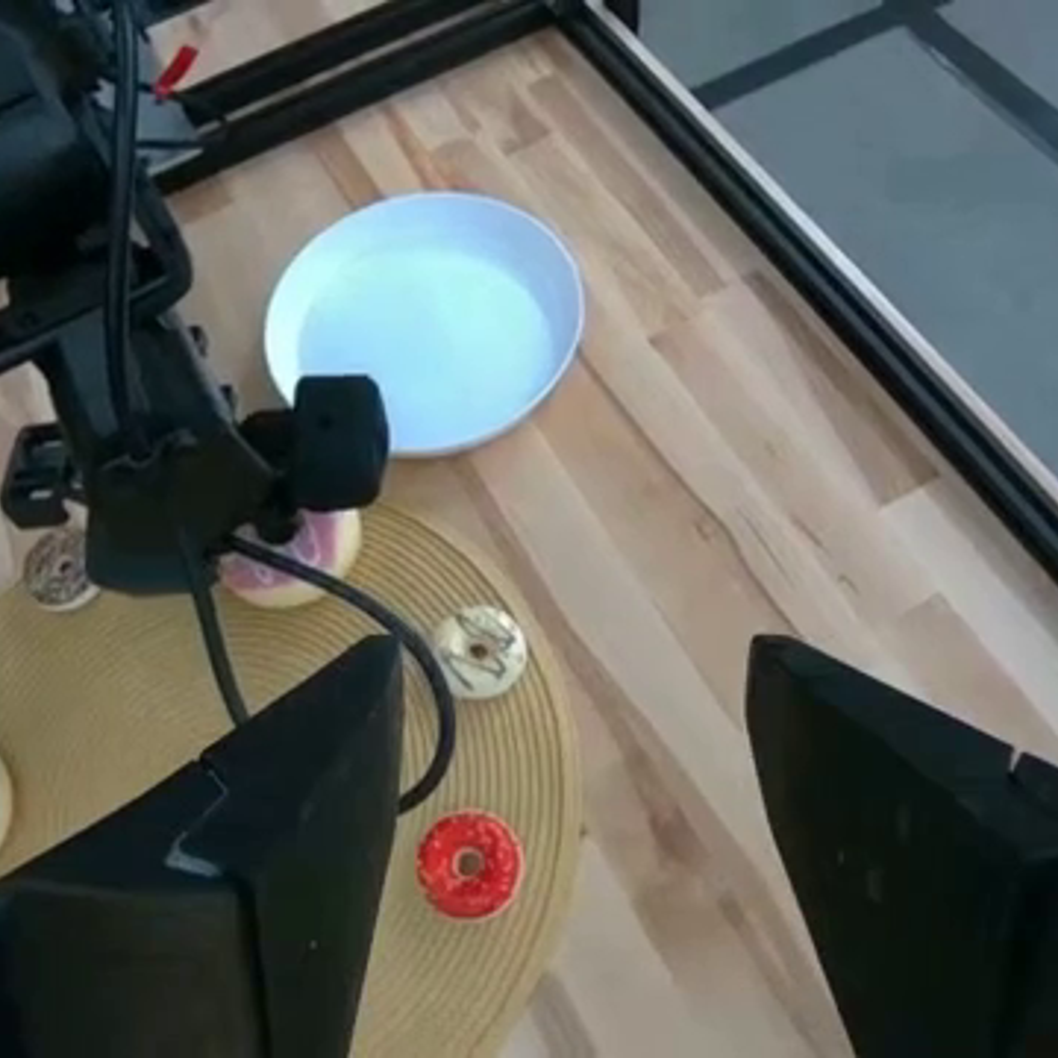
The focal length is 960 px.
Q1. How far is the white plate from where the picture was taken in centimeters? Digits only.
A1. 61.4

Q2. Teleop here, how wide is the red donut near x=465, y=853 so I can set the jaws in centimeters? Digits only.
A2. 4.8

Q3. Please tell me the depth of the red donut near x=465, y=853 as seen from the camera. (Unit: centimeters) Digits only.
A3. 44.8

